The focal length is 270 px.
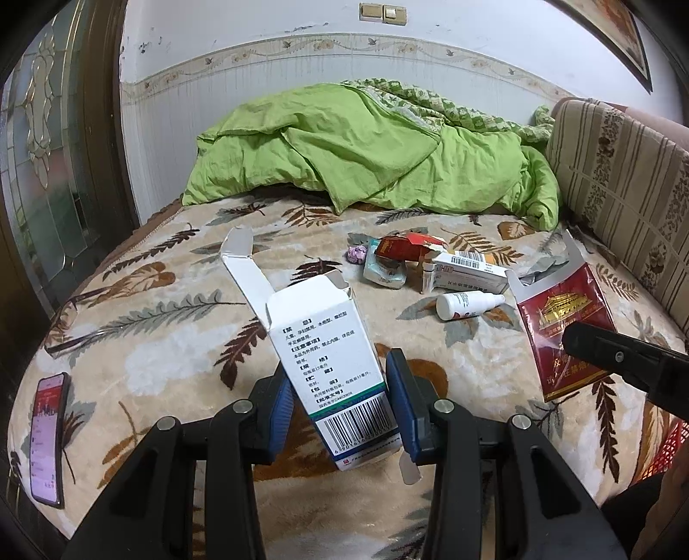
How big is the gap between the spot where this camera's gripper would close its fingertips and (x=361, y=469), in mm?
89

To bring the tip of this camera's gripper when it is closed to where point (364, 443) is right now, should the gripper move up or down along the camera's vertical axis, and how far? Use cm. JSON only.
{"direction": "down", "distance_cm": 3.3}

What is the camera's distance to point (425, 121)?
592mm

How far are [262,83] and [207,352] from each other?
3.011 ft

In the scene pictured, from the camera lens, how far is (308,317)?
95mm

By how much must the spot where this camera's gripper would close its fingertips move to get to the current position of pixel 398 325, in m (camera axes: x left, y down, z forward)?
(-0.059, 0.006, 0.148)

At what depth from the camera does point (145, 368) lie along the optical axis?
203 mm

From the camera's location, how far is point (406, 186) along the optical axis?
60.8 cm

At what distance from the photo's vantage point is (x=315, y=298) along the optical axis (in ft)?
0.327

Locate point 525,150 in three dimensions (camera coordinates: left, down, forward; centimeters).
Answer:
(-58.3, -44.0, 61.6)

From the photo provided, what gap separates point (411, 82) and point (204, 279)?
92.7 cm

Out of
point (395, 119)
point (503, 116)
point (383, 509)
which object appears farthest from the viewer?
point (503, 116)

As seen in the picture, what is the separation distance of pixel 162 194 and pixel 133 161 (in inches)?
8.24

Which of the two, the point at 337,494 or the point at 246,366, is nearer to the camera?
the point at 337,494

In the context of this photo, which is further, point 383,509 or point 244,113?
point 244,113

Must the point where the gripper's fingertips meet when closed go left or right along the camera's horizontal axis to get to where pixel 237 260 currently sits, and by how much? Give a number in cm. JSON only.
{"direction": "left", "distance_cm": 4.0}

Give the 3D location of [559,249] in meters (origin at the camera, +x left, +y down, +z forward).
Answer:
(-0.492, -0.087, 0.452)

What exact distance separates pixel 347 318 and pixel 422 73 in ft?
3.366

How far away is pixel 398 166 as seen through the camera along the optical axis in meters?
0.557

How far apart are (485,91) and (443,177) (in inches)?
23.42

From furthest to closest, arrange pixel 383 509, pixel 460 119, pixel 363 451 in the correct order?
pixel 460 119 > pixel 383 509 > pixel 363 451

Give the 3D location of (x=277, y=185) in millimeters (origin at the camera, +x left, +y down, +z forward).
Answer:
(168, -258, 622)

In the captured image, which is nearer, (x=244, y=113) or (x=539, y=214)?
(x=539, y=214)

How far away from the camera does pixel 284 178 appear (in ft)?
1.778

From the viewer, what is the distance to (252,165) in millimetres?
554

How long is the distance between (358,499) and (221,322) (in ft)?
0.738

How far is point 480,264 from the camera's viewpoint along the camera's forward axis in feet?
0.968
